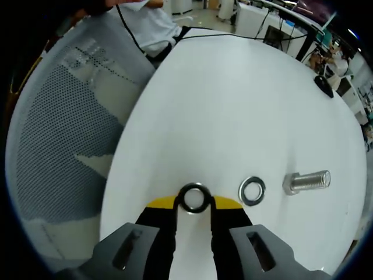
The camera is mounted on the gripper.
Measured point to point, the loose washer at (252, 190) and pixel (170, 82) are 0.188 metres apart.
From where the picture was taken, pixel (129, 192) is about 0.126 metres away.
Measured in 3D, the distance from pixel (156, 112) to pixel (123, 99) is 0.072 metres.
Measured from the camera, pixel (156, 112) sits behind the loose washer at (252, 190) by 0.037 metres.
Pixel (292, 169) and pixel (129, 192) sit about 0.215 metres from each other.
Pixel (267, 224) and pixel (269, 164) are 0.079 metres apart.
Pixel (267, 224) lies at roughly 0.105 metres from the camera.
